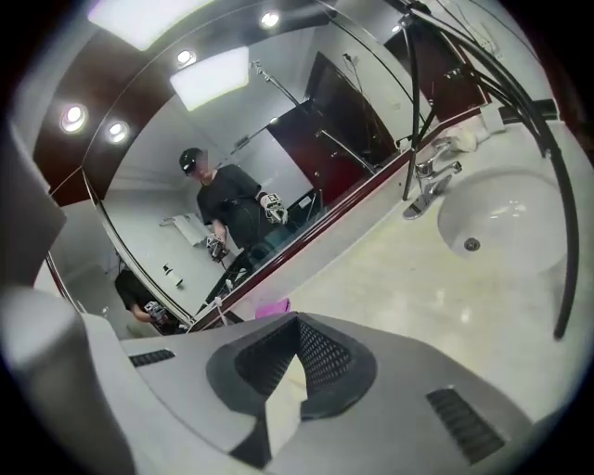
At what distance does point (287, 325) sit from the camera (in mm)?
95

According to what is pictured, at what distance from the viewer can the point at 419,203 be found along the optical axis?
33.7cm

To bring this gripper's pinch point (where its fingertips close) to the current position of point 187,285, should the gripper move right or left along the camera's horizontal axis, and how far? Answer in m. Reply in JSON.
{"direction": "left", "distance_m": 0.828}

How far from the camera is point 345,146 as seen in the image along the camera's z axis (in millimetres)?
538

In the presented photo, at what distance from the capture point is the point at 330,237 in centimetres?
42.2

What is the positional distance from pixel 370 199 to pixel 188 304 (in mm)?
1189

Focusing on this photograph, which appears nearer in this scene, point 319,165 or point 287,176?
point 319,165

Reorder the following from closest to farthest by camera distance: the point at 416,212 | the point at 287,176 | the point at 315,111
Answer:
the point at 416,212 < the point at 315,111 < the point at 287,176

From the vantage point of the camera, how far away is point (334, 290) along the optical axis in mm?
340

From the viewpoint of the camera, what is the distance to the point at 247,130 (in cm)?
155.0

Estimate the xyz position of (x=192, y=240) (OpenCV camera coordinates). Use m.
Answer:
(-1.046, -0.003, 1.188)

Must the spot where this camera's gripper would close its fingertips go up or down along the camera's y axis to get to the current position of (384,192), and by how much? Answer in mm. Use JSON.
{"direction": "up", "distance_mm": 213}

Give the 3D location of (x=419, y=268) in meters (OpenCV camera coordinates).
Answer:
(0.231, 0.053, 0.218)

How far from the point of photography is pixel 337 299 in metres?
0.312

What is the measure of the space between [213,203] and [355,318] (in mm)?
1099

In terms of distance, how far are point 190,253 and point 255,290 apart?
1.083 metres

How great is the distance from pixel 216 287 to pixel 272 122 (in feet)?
6.412

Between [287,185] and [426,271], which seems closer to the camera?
[426,271]

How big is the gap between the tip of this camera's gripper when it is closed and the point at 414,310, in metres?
0.209

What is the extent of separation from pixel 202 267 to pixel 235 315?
949mm

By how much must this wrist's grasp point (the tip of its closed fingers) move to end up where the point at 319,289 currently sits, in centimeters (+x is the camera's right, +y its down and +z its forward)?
(6.6, 8.5, 27.3)

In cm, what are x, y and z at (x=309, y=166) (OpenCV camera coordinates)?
(13.1, -91.5, 159.6)

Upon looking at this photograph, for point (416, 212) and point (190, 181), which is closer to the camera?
point (416, 212)

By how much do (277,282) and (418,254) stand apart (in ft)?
1.284

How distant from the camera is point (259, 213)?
1.003 metres

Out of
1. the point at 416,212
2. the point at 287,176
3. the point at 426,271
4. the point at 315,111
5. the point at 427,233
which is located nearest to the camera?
the point at 426,271

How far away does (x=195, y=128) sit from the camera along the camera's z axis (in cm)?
94.8
